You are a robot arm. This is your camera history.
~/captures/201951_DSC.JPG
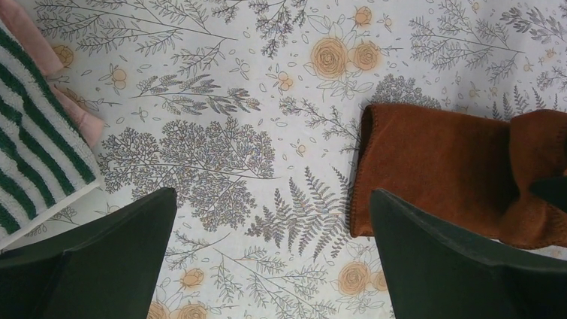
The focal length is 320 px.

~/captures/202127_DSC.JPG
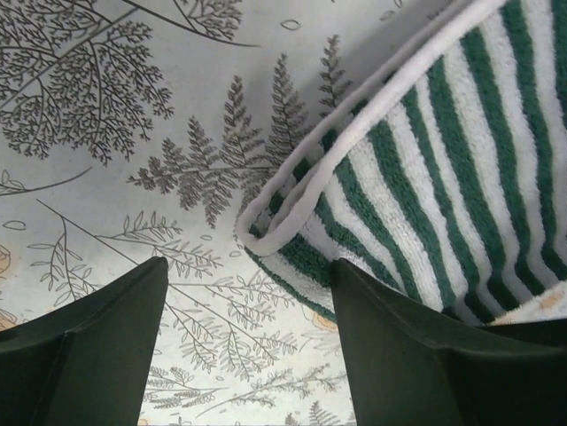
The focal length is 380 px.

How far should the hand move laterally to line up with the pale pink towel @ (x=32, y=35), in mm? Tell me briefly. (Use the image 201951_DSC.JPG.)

Estimate: 180 mm to the left.

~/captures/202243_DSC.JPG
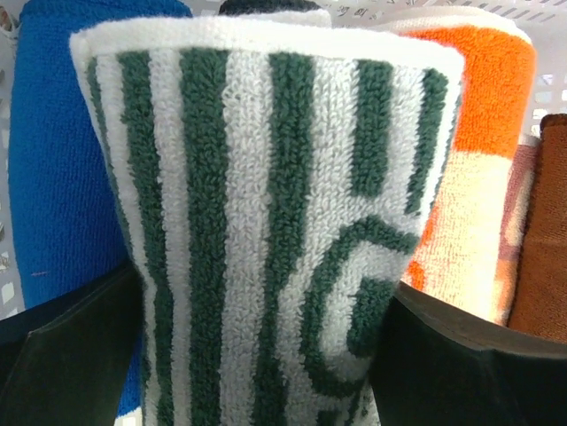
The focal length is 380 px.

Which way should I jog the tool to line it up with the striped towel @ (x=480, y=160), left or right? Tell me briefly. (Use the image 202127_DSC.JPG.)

Looks like right.

